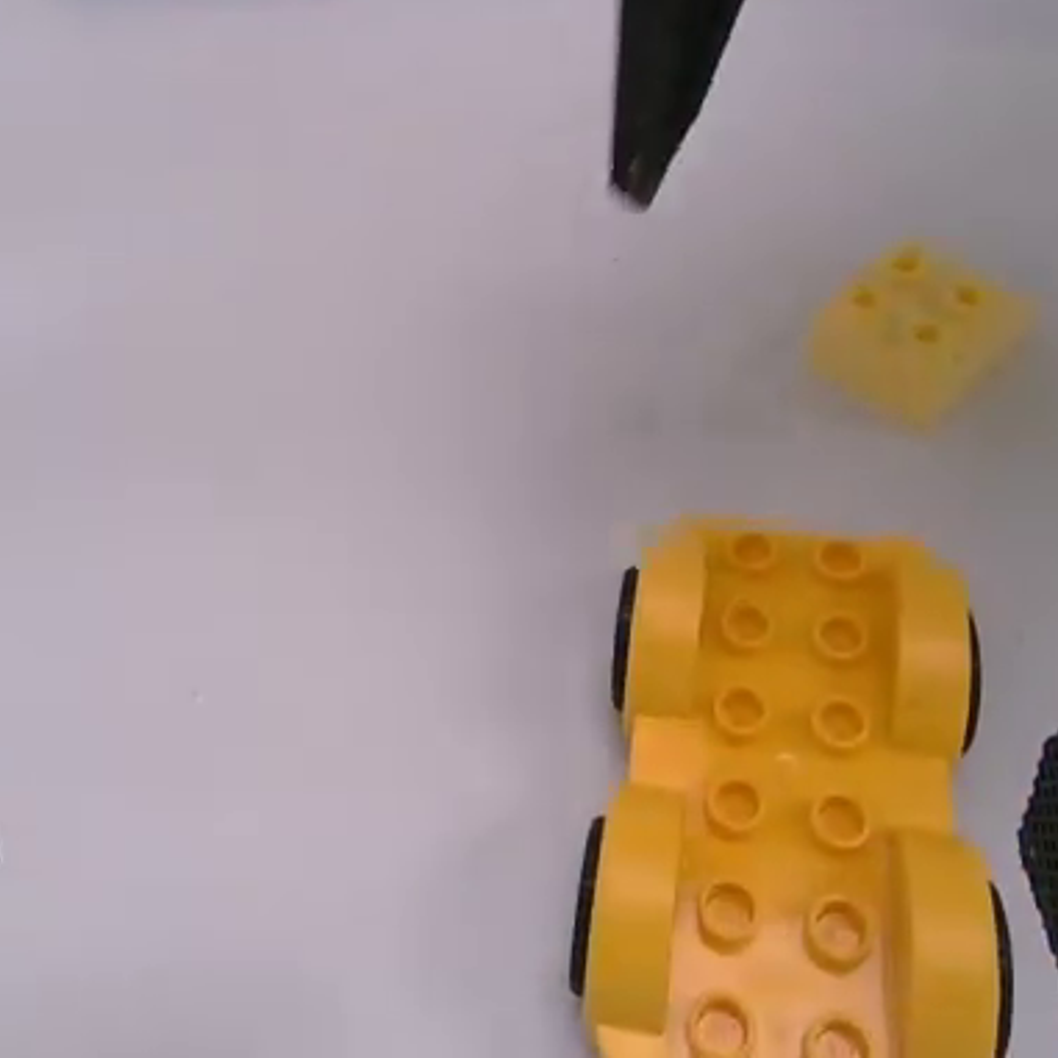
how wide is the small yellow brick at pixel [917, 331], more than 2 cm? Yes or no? yes
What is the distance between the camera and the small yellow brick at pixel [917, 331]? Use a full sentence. From the viewpoint of this photo, the small yellow brick at pixel [917, 331] is 23.9 cm away.
